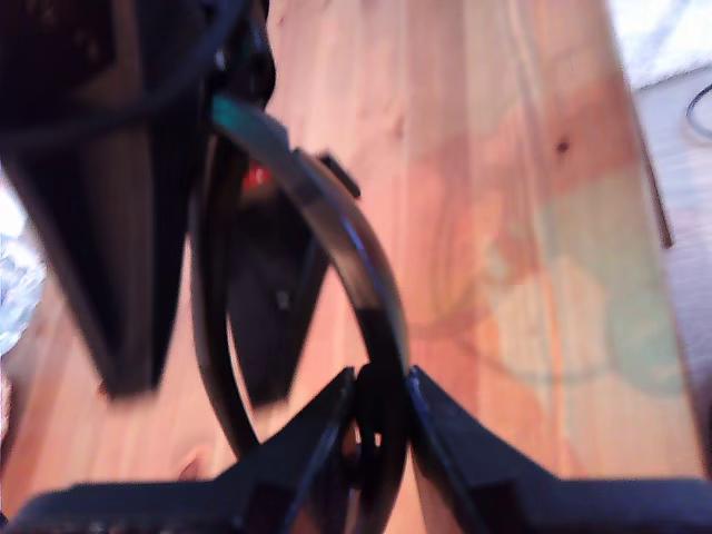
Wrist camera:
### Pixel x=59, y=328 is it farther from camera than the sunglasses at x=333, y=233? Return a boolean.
true

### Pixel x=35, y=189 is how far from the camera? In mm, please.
around 95 mm

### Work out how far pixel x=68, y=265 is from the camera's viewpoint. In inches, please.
around 3.7 in

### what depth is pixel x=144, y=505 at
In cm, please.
around 5.6 cm

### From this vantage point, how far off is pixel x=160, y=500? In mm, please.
around 56 mm

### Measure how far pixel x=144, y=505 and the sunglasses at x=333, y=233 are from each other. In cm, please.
around 5.3 cm

